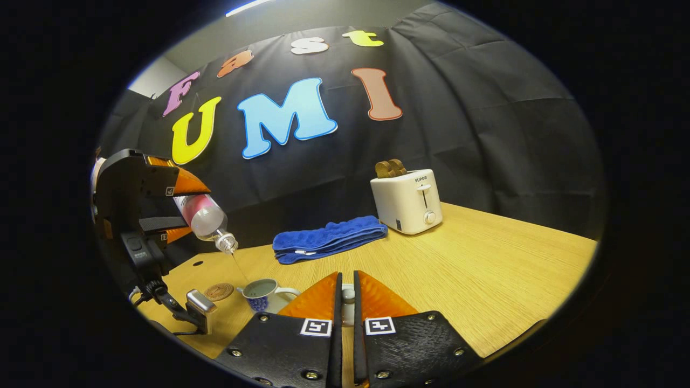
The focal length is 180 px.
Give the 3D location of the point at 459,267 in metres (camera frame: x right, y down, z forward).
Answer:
(0.185, 0.127, 0.217)

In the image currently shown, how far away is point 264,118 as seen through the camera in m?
0.581

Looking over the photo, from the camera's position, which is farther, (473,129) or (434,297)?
(473,129)

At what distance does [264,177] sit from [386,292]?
2.069 ft

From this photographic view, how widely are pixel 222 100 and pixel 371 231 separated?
0.933 metres

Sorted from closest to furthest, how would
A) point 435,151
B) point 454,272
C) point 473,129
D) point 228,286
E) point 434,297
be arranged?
point 434,297 < point 454,272 < point 228,286 < point 473,129 < point 435,151

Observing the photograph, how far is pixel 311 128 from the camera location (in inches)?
23.67

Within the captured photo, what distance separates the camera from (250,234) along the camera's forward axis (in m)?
0.622

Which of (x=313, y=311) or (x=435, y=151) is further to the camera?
(x=435, y=151)

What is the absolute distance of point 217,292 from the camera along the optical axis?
0.835 feet

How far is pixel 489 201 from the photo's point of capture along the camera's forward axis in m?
0.544

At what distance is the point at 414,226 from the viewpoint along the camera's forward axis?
0.405 meters

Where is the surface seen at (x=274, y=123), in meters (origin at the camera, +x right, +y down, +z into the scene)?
(-0.285, -0.343, 0.587)

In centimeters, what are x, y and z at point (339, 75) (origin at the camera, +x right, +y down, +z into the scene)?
(-2.9, -64.3, 60.0)

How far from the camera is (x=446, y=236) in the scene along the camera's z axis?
0.345 m

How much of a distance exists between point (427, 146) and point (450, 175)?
0.584 feet

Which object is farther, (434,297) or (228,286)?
(228,286)

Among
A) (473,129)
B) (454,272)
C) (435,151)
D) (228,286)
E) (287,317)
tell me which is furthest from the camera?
(435,151)

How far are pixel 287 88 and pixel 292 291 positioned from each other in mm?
816

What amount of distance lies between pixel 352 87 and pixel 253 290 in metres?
0.836

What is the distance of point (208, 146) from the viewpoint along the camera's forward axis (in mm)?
551

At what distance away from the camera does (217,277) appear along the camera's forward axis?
1.142ft

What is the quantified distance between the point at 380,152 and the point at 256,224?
23.52 inches
